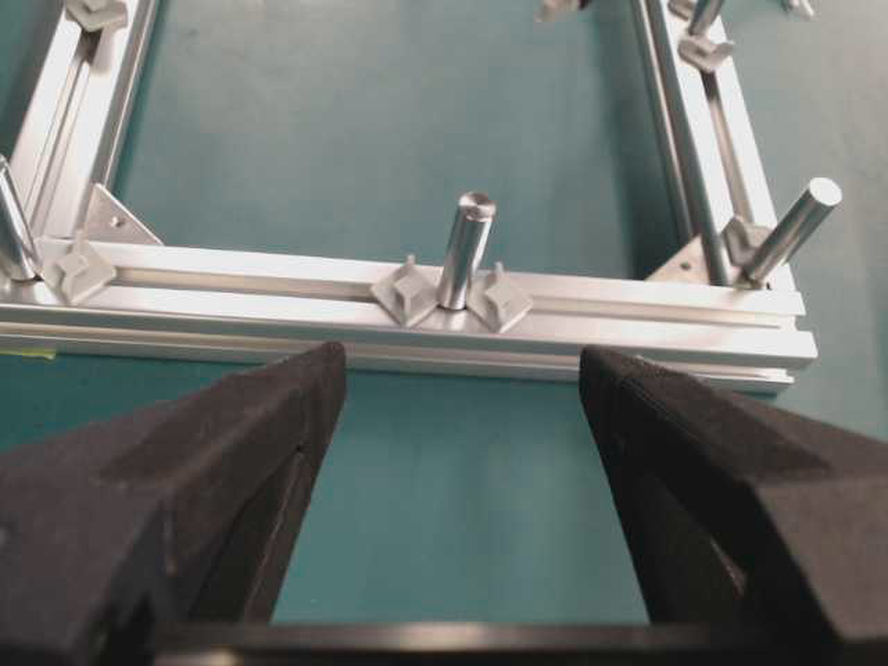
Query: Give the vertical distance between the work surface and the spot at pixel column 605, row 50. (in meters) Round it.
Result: Measured up from the work surface, the spot at pixel column 605, row 50 is at 0.00 m.
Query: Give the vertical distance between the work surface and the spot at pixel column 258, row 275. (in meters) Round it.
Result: Measured up from the work surface, the spot at pixel column 258, row 275 is at 0.03 m.
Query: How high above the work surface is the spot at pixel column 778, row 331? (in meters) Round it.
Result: Relative to the work surface, the height of the spot at pixel column 778, row 331 is 0.03 m.
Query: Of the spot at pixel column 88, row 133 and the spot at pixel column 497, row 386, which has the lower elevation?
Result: Of the spot at pixel column 88, row 133 and the spot at pixel column 497, row 386, the spot at pixel column 497, row 386 is lower.
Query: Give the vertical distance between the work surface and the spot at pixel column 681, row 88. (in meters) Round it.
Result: Measured up from the work surface, the spot at pixel column 681, row 88 is at 0.03 m.
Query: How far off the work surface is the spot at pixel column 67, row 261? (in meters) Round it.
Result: Relative to the work surface, the height of the spot at pixel column 67, row 261 is 0.03 m.
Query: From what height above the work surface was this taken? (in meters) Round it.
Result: The lens's height over the work surface is 0.29 m.
